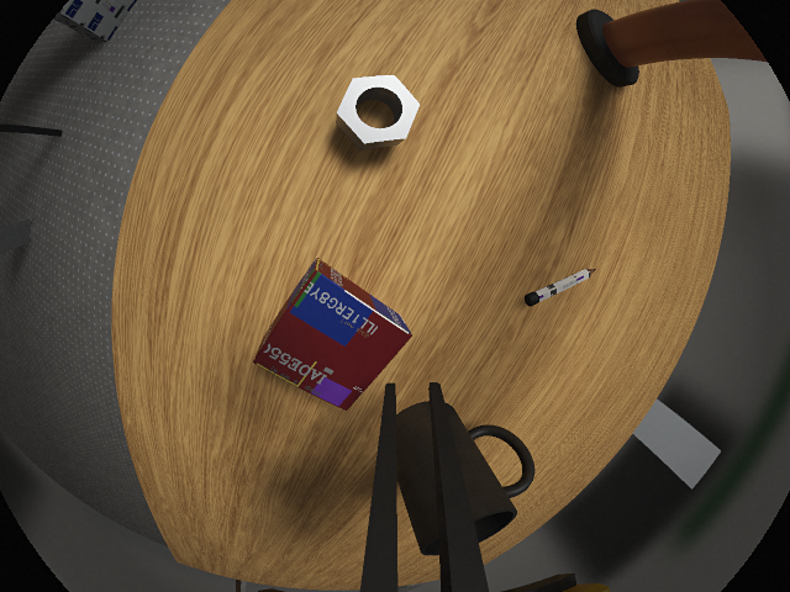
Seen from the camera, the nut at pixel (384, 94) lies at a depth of 0.123 m.
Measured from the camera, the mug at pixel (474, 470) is 0.148 m away.
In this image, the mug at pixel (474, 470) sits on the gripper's right.
